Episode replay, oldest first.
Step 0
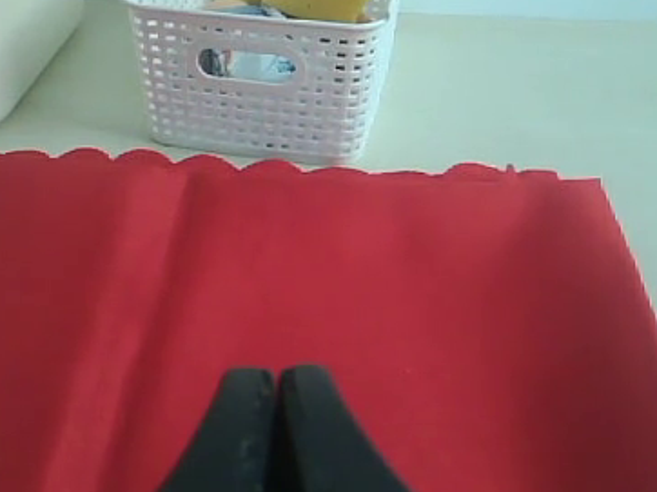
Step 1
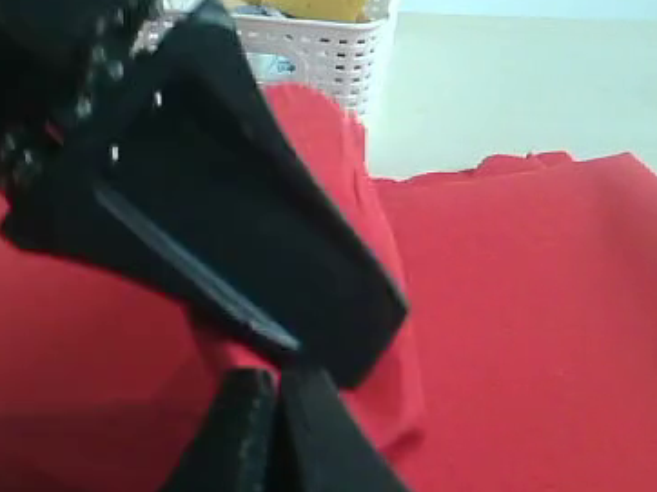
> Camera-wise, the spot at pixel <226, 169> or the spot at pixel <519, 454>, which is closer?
The spot at pixel <226, 169>
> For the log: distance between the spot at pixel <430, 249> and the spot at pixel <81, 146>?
Roughly 11.0 inches
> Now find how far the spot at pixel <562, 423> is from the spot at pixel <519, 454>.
Roughly 0.9 inches
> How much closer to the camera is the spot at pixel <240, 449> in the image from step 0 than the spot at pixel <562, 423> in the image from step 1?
10.2 inches
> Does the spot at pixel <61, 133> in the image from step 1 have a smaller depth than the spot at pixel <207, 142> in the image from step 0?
Yes
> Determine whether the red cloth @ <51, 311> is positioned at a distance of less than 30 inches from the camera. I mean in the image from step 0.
Yes
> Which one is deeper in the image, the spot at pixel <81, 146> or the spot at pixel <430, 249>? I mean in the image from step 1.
The spot at pixel <430, 249>
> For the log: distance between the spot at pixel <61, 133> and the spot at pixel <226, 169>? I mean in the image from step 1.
Roughly 1.4 inches
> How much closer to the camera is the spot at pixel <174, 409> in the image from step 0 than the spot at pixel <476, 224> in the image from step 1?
3.8 inches
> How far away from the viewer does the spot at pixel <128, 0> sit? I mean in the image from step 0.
Roughly 18.1 inches
